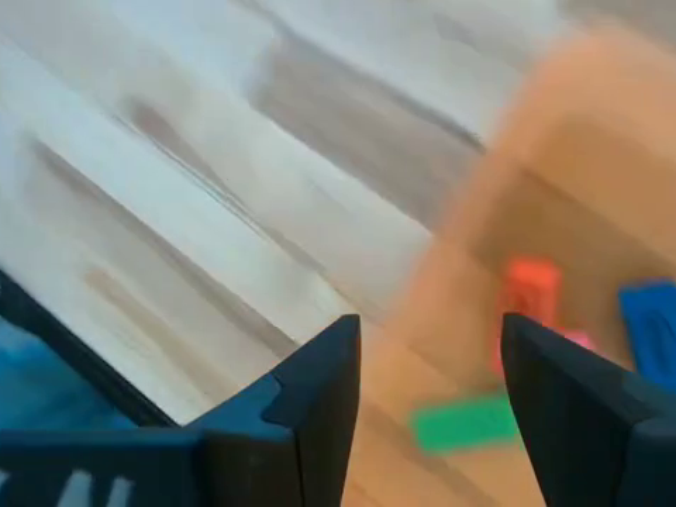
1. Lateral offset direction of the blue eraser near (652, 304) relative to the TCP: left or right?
right
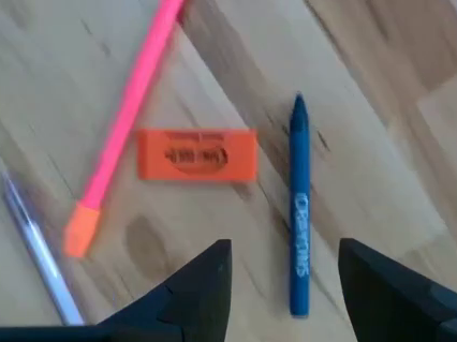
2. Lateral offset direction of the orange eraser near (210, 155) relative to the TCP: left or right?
left
